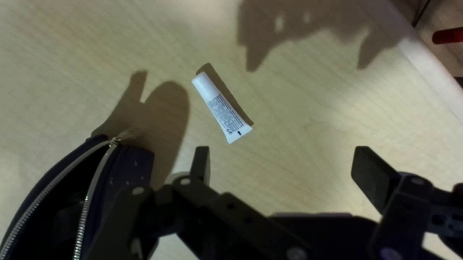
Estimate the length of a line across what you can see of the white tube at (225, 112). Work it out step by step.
True span: about 6.9 cm
Edge pixels: (200, 73), (241, 136)
Span in pixels = sqrt((241 - 200)^2 + (136 - 73)^2) = 75 px
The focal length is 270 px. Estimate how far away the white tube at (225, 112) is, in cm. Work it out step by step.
Distance from the camera = focal length * true span / span in pixels = 270 * 6.9 / 75 = 24.8 cm
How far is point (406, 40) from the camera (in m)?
0.233
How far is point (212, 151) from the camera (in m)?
0.256
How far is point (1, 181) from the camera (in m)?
0.252
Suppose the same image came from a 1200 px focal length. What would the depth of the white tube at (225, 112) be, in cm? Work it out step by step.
Distance from the camera = focal length * true span / span in pixels = 1200 * 6.9 / 75 = 110.4 cm
